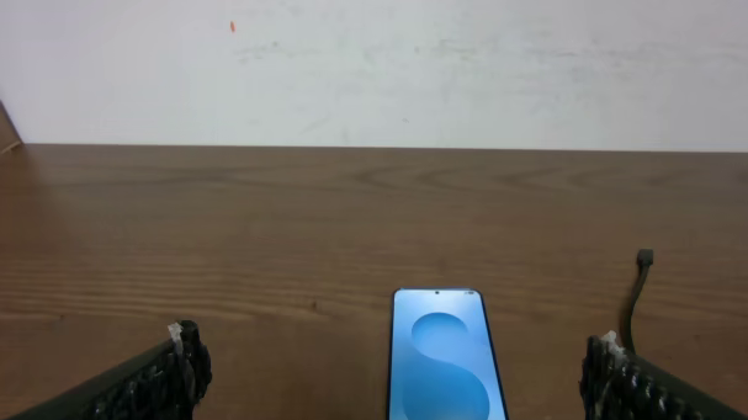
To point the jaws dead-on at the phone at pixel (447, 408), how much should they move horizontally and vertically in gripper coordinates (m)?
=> Move the gripper 0.032 m right and 0.142 m down.
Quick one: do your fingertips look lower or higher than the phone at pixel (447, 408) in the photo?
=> The fingertips are higher in the photo.
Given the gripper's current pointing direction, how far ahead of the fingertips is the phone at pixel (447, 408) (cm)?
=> 10.2 cm ahead.
